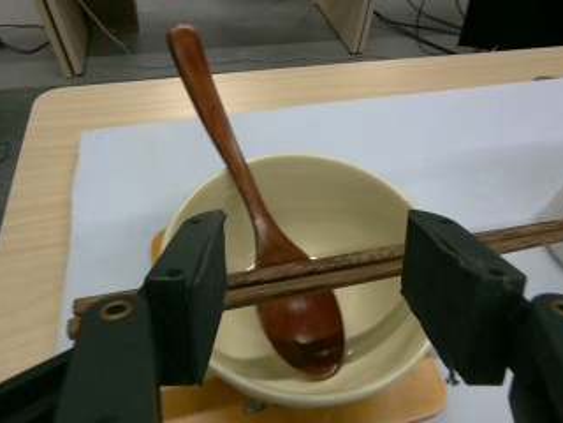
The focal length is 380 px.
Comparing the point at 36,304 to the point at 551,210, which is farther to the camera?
the point at 551,210

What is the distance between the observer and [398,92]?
402 millimetres

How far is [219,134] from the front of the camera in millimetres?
187

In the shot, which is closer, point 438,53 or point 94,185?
point 94,185

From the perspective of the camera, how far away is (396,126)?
334 millimetres

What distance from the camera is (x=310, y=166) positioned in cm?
20.2

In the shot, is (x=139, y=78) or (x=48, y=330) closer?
(x=48, y=330)

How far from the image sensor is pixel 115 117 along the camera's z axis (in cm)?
35.2

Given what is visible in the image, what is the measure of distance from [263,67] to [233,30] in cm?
35.7

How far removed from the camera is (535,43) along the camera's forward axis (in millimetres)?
1411

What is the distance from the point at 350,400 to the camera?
0.127m

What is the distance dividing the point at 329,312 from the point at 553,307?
4.93 inches

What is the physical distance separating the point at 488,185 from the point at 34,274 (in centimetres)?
32.9

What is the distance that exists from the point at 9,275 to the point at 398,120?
1.048ft

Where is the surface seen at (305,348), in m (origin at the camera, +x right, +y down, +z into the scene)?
(0.011, 0.064, 0.179)

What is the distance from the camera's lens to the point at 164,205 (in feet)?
0.868

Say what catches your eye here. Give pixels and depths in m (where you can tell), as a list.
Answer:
- bowl [203, 207]
- spoon [264, 238]: 0.186 m

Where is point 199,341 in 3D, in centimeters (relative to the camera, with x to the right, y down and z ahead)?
(-1.6, 2.5, 7.5)
